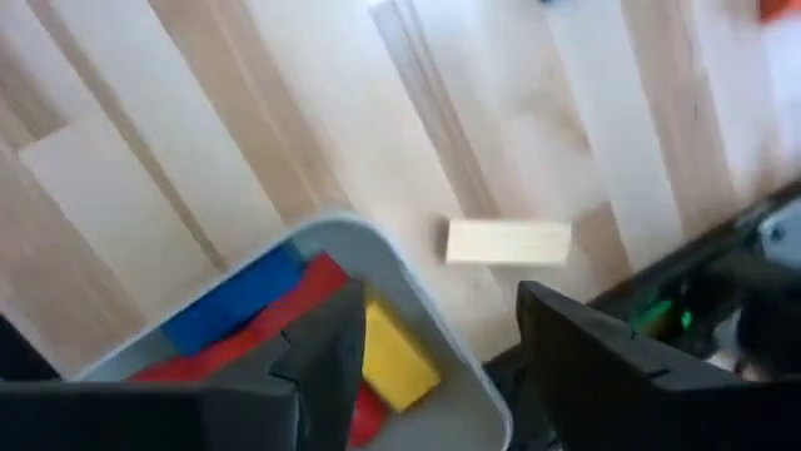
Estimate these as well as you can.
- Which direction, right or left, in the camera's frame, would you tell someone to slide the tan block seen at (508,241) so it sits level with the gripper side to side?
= left
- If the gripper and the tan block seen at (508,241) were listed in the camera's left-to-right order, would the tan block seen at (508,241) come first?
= no
